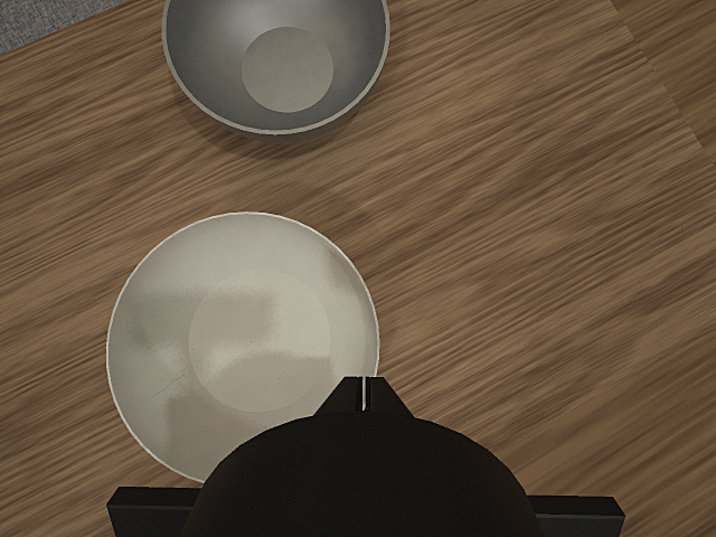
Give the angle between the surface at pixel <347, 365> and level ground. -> approximately 38 degrees
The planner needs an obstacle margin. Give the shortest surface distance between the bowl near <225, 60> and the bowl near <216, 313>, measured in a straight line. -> approximately 46 millimeters
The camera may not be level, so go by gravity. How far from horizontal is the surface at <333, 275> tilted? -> approximately 44 degrees
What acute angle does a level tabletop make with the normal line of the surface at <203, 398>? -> approximately 60 degrees
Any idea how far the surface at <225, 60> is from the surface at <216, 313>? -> approximately 169 millimeters
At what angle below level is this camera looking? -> approximately 84 degrees
